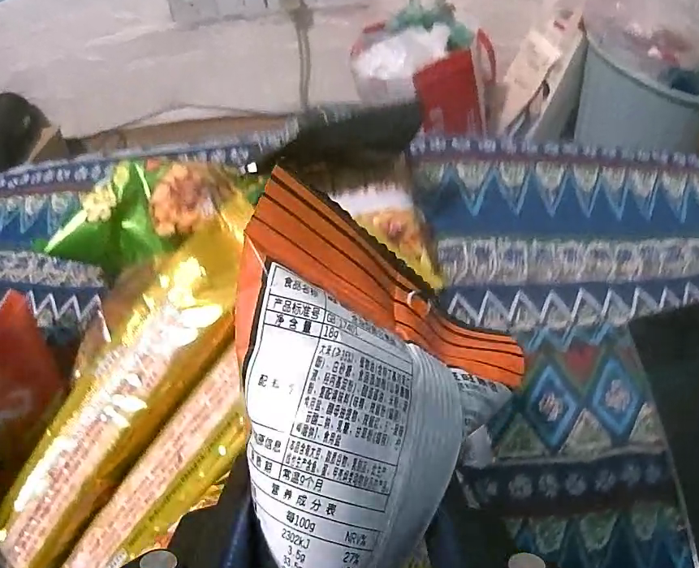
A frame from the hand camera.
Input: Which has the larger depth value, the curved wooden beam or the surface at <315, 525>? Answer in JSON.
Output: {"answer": null}
Input: Give the pixel coordinates of the silver-and-orange snack bag. Answer in JSON.
Output: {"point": [346, 423]}
Input: How far back from the lens is the red bag seen at <443, 81>? Use mm. Answer in JSON.
Output: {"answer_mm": 639}
Input: Do you have the blue bin in sight? Answer in JSON.
Output: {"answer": true}
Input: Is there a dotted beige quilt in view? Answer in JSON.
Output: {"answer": false}
Input: I want the one farther from the camera, the surface at <200, 110> or the surface at <448, 471>. Answer in JSON.
Output: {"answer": "surface at <200, 110>"}
Input: Along the viewing direction, how far away is the surface at <0, 2>? Use mm. Answer in JSON.
Output: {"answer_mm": 695}
